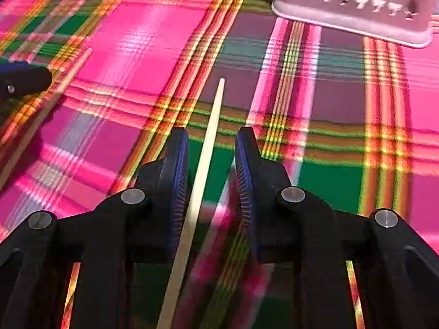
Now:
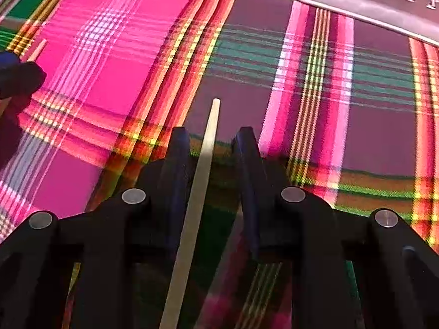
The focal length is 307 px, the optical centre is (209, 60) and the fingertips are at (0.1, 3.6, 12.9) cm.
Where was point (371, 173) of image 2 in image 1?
[331, 122]
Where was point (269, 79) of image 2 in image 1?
[258, 66]
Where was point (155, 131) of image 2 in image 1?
[179, 102]
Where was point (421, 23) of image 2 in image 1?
[372, 24]
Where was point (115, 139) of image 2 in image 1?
[150, 109]
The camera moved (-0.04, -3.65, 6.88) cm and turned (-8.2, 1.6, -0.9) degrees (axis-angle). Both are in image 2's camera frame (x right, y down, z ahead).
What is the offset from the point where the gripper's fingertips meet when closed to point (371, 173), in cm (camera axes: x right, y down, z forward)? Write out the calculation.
Match in image 1: (331, 122)
Lens distortion: too large to triangulate
Depth ≈ 11.5 cm
Right of the camera ≈ 7.1 cm
Down from the camera ≈ 5.0 cm
From the fingertips = (right, down, depth) - fingertips = (7.1, 5.0, 11.5) - (0.1, 3.6, 12.9) = (7.0, 1.4, -1.4) cm
If I closed now, would that point be between the fingertips? no
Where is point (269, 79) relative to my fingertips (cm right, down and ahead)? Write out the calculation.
Match in image 1: (258, 66)
Lens distortion: small
Without the rotation = (258, 66) rotated by (8.2, -1.6, 0.9) degrees = (250, 23)
Disparity in y = 23 - 79 = -56 px
Pixels from centre = 23 - 60 = -37 px
Depth = (focal length × move down - pixels from centre × move ahead) / disparity = (307 × (-3.65) - (-37) × 6.88) / (-56) = (-1120.55 - (-254.56)) / (-56) = -865.99 / (-56) = 15.5 cm
Right of the camera = (x - centre x) × depth / focal length = (269 - 209) × 15.5 / 307 = 3.0 cm
Down from the camera = (y - centre y) × depth / focal length = (79 - 60) × 15.5 / 307 = 1.0 cm
From the fingertips = (right, down, depth) - fingertips = (3.0, 1.0, 15.5) - (0.1, 3.6, 12.9) = (2.9, -2.6, 2.6) cm
If I closed now, would that point be between the fingertips? no
